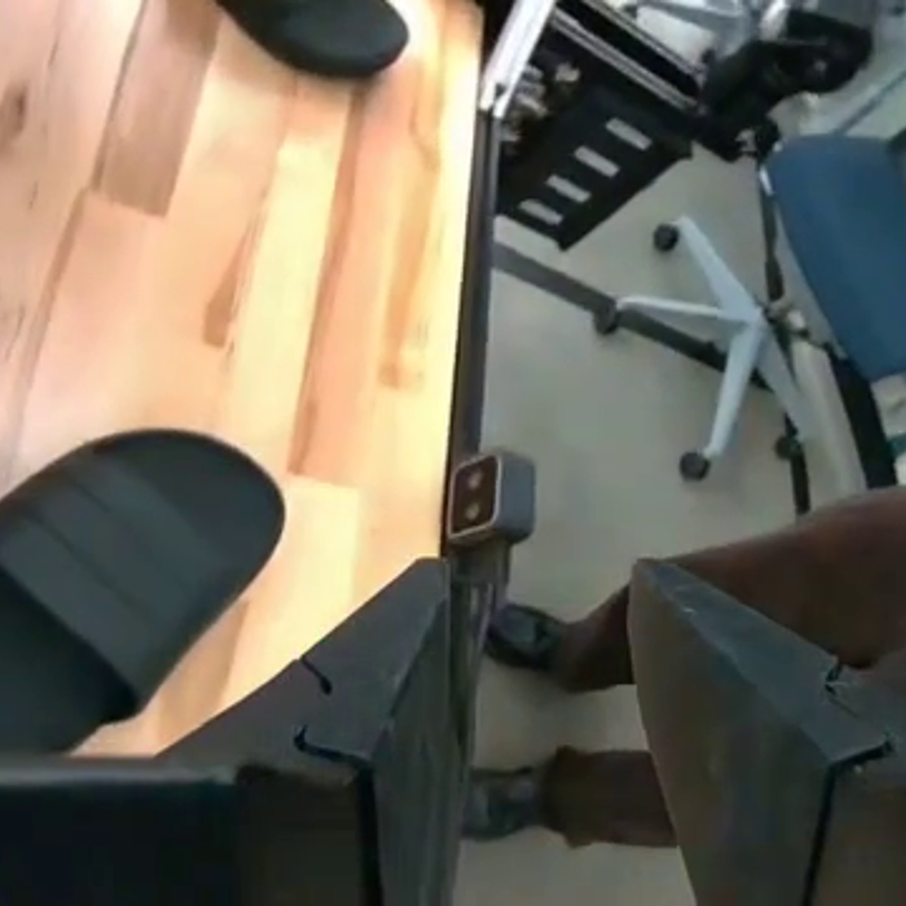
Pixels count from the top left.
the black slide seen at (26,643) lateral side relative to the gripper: left
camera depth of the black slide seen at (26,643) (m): 0.300
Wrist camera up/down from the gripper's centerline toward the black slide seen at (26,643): down
